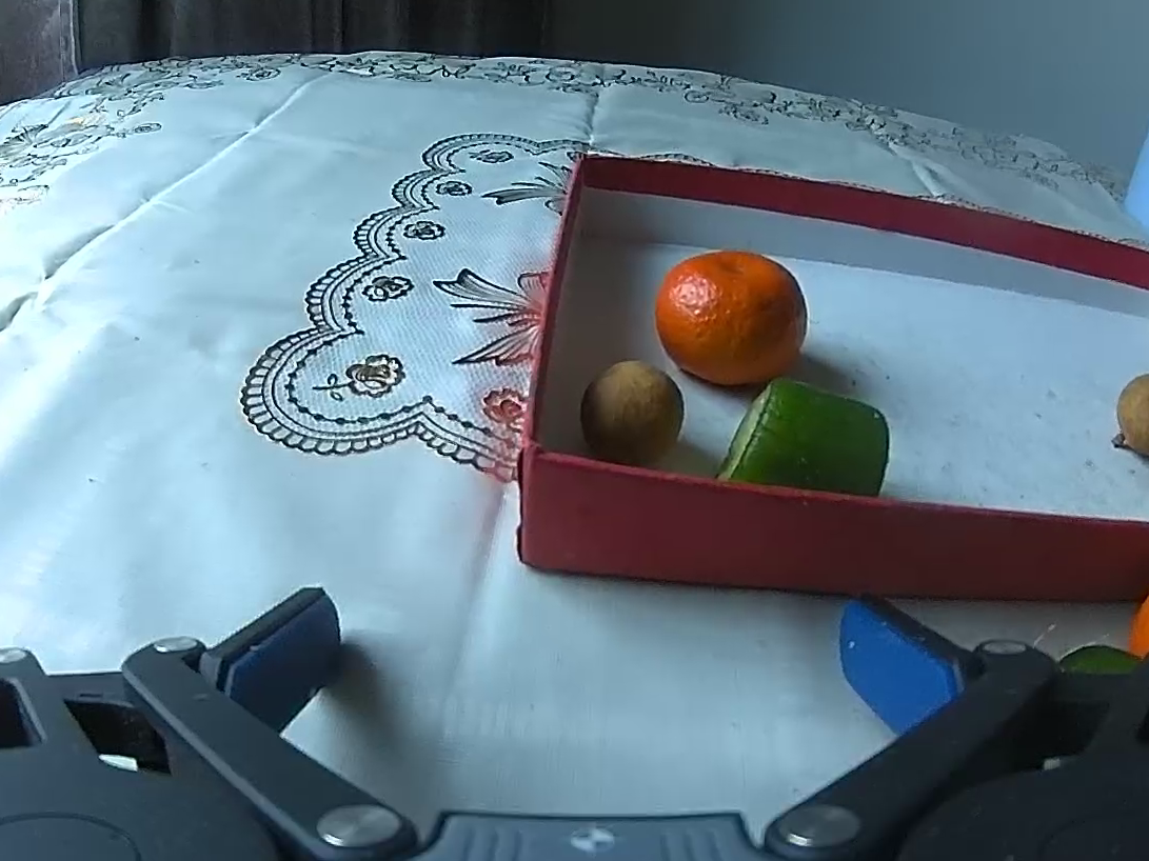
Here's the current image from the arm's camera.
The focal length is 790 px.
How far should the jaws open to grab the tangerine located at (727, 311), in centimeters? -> About 4.4 cm across.
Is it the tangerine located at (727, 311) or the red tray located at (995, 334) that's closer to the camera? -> Looks like the tangerine.
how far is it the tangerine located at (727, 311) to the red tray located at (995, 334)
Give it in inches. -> Around 5.4 in, point to point.
